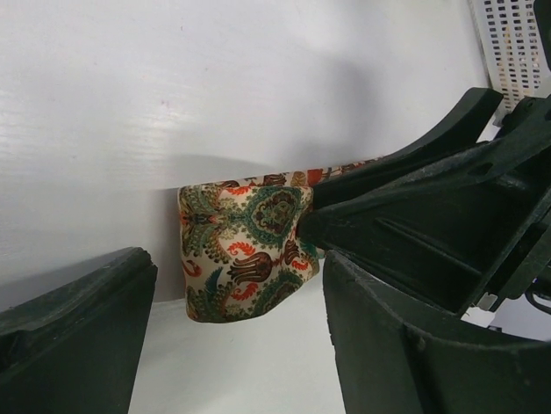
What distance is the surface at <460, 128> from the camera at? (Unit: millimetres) That's 211 millimetres.
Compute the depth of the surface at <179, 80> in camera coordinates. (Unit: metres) The depth is 0.159 metres.
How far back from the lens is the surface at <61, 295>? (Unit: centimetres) 9.1 centimetres or so.
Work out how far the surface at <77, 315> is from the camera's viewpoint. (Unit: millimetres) I'd estimate 82 millimetres.
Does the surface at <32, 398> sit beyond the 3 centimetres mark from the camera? yes
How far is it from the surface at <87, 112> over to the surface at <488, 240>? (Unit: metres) 0.172 metres or so.
